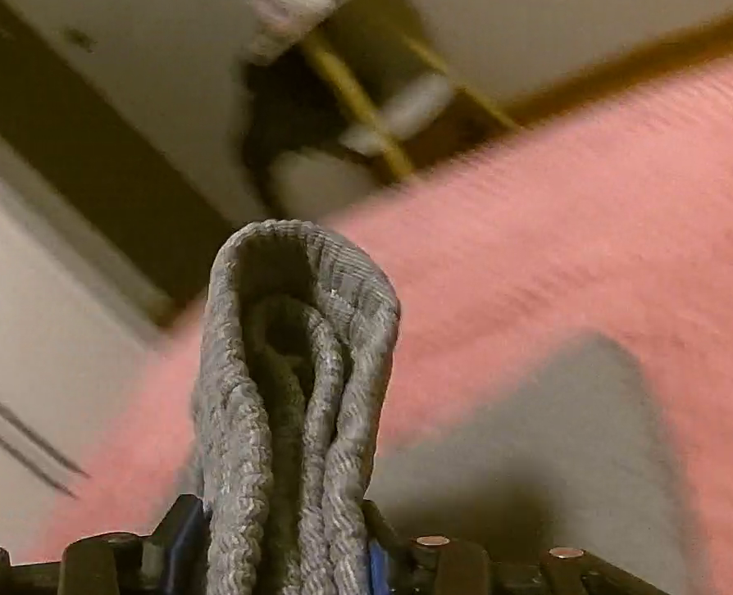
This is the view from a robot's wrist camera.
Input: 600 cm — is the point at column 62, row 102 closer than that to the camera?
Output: yes
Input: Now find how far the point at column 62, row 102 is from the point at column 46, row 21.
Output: 409 mm
